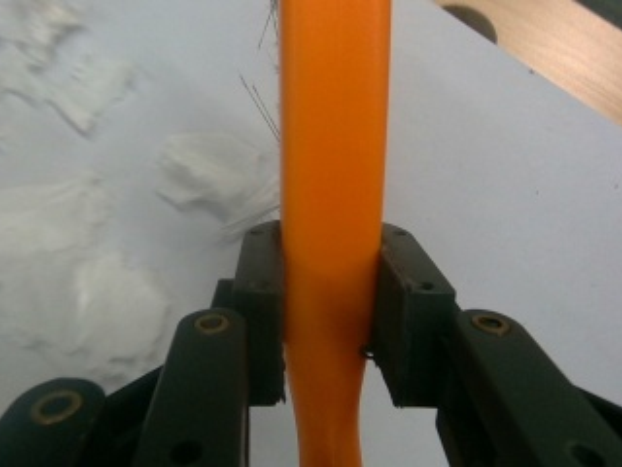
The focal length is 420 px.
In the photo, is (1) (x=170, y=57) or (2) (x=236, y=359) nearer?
(2) (x=236, y=359)

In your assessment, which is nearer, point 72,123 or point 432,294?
point 432,294

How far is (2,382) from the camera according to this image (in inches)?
6.86

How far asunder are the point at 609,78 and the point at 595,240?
134 mm

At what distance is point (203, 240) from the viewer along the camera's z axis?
0.21 meters

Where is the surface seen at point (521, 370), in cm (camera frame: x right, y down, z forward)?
(3.0, 1.9, 6.2)

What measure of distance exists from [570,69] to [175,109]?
0.26 metres

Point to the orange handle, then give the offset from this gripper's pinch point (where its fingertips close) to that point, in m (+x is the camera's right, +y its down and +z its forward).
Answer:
(333, 195), offset (0.002, -0.014, -0.025)

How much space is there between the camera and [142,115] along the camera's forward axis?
222 millimetres

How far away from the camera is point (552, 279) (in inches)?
8.96

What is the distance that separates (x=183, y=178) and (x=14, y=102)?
3.99 inches

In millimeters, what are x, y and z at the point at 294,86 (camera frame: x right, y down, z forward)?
(-3, -29, 83)

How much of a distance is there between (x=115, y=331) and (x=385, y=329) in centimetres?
14.4

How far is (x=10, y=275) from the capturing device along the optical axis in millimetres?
183

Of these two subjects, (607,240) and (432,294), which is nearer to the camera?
(432,294)

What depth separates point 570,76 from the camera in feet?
0.97

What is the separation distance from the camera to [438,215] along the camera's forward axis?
22.9cm

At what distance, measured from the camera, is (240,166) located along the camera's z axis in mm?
218
